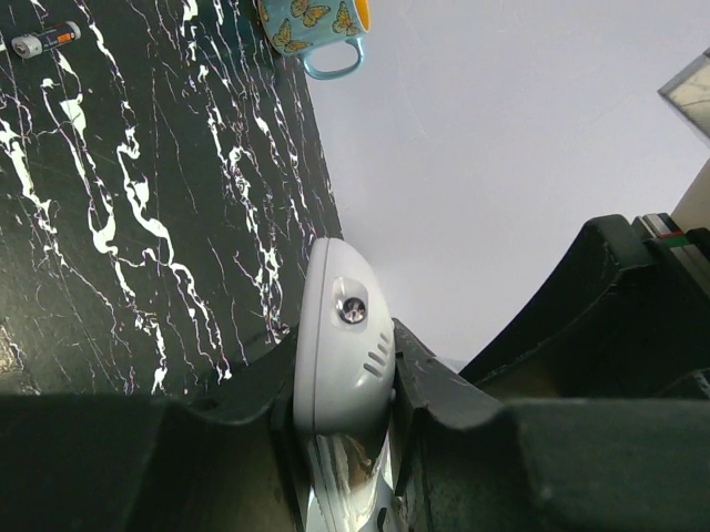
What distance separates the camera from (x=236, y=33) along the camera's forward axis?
0.454m

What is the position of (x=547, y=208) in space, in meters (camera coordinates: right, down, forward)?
(0.299, -0.096, 0.676)

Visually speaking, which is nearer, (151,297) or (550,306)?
(550,306)

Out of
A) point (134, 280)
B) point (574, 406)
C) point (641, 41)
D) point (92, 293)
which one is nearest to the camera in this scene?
point (574, 406)

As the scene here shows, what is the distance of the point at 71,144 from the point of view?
0.253 m

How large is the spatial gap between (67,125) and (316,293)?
0.250 m

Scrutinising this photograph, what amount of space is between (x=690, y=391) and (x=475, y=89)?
2.064ft

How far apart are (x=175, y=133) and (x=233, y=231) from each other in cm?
10.0

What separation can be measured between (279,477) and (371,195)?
2.248ft

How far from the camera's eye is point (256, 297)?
0.433 m

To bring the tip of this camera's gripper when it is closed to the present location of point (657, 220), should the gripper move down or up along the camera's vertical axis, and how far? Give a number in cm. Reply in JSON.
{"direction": "up", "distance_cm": 3.4}

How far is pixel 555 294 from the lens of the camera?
13.9 cm

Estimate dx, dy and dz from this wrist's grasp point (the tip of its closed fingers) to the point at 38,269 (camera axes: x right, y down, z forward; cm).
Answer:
(-16.7, -1.9, 7.7)

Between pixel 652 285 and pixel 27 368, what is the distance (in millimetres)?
270

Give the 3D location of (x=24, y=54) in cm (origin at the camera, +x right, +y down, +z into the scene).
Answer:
(-17.8, -11.6, 23.0)

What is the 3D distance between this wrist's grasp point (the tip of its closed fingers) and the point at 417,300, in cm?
64.7

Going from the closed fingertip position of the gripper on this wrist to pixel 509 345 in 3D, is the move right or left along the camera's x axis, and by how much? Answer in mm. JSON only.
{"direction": "right", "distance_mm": 56}

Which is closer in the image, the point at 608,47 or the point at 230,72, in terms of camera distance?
the point at 230,72

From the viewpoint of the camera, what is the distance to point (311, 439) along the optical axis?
7.8 cm

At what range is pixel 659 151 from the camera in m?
0.611

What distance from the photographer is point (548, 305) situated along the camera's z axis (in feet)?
0.465

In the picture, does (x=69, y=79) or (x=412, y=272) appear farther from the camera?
(x=412, y=272)

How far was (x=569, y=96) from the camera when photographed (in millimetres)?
615

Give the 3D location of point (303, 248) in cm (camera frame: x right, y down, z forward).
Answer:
(-6.8, -2.7, 55.2)

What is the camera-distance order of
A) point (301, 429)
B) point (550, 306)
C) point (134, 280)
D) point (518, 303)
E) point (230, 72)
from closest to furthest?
point (301, 429), point (550, 306), point (134, 280), point (230, 72), point (518, 303)

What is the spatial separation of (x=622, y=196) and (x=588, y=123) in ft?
0.403

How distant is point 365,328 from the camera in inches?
3.26
